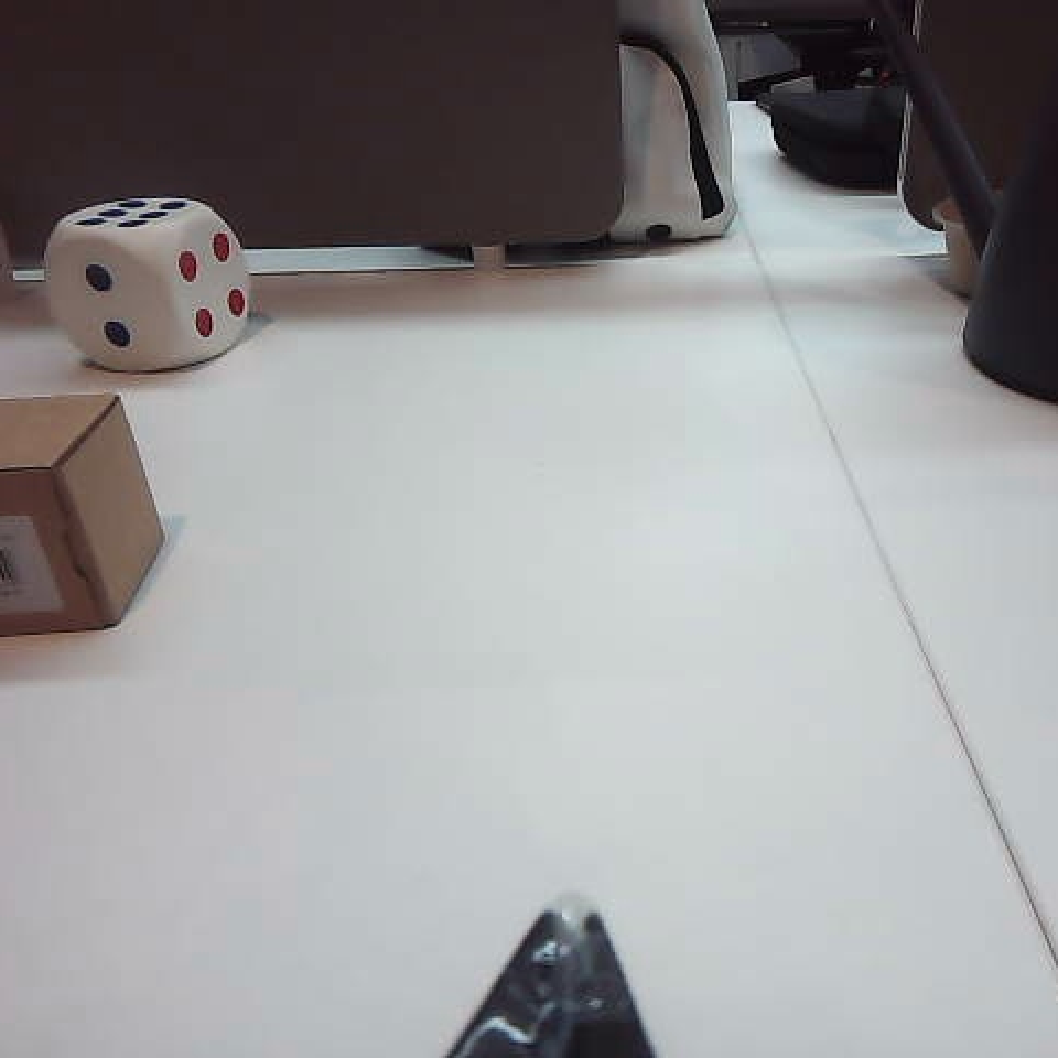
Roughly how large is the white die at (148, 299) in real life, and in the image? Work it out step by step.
Physical span ~ 10.2 cm
Opposite edges: (143, 200), (153, 372)
Span in the image = sqrt((153 - 143)**2 + (372 - 200)**2) = 172 px
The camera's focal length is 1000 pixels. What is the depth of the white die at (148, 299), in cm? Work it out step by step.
Distance = focal length * physical span / span in the image = 1000 * 10.2 / 172 = 59.3 cm
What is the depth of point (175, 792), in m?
0.301
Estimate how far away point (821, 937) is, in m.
0.255
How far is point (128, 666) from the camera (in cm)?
35.3
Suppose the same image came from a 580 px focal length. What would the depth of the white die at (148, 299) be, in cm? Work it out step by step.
Distance = focal length * physical span / span in the image = 580 * 10.2 / 172 = 34.4 cm
